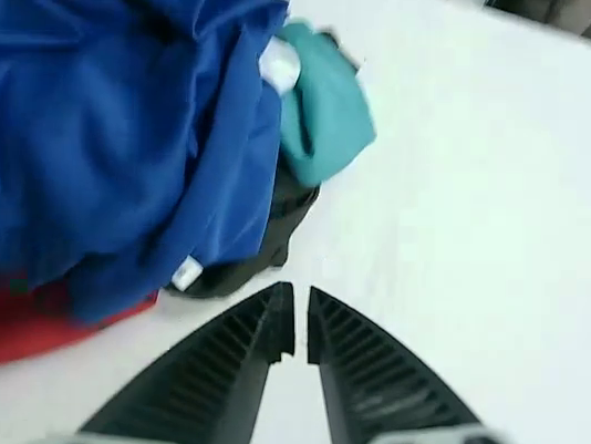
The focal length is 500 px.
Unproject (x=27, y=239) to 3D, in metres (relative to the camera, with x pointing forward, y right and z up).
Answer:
(0.220, -0.114, -0.008)

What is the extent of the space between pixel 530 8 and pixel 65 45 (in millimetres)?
1419

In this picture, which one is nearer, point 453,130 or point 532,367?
point 532,367

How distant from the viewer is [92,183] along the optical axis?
20.9 cm

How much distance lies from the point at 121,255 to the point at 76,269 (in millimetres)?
26

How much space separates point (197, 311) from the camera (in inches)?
11.03

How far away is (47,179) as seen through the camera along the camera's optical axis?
20.8cm

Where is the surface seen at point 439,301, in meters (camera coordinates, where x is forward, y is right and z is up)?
(0.309, 0.091, -0.050)

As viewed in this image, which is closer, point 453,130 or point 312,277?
point 312,277

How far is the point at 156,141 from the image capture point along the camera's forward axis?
21.4cm

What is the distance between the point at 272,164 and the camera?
24.9cm

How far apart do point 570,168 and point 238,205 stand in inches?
10.67

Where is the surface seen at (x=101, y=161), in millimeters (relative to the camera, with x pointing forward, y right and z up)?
(211, -80, 25)

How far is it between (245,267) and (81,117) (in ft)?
0.360

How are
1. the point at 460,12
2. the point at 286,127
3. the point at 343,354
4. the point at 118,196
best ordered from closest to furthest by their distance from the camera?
the point at 343,354 < the point at 118,196 < the point at 286,127 < the point at 460,12

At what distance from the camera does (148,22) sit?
24.1 centimetres

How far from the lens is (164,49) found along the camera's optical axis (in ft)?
0.772

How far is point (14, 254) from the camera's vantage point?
0.224 meters

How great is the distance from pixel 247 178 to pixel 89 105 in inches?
2.89

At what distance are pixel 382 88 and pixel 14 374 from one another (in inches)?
11.43

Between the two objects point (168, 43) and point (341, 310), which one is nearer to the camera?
point (341, 310)

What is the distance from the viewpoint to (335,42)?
32.7 centimetres

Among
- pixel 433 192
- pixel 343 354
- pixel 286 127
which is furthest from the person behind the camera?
pixel 433 192
